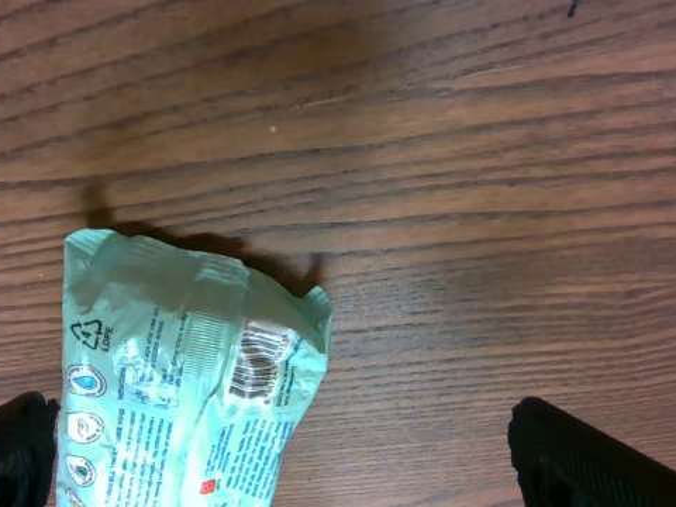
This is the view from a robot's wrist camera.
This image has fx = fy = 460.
Input: What is the separation between the fingertips and the mint-green crinkled plastic packet seen at 185,387 (mm)? Just the number.
Output: 50
